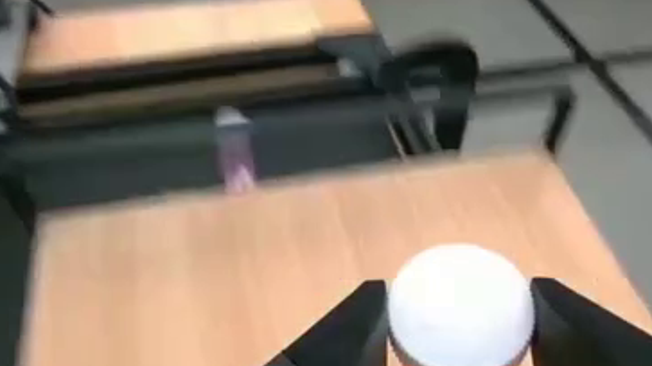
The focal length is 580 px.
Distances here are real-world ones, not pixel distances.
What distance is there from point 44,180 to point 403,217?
1.034 feet

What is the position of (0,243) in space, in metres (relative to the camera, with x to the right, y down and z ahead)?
(-0.206, 0.039, 0.398)

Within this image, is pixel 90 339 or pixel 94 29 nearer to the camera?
pixel 90 339

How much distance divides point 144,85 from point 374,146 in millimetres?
193

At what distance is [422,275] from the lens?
10.8cm

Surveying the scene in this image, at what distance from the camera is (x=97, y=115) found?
1.513 feet

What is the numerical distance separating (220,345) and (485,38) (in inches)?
82.92

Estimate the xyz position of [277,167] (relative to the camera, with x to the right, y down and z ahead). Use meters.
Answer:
(-0.034, -0.011, 0.441)

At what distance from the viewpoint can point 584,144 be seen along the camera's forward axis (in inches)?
67.13

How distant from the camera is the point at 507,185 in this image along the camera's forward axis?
0.737 feet

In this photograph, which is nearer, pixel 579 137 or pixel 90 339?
pixel 90 339

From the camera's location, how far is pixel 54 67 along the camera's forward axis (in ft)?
1.699

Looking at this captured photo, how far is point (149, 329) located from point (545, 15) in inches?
92.55

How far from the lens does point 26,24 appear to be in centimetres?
54.5

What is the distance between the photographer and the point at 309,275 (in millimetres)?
198

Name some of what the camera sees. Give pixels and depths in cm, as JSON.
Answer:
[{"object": "pink medicine bottle", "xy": [451, 347], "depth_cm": 9.8}, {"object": "white cap", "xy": [455, 307], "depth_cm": 10.3}]

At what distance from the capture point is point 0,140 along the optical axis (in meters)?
0.442

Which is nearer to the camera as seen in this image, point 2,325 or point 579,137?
point 2,325
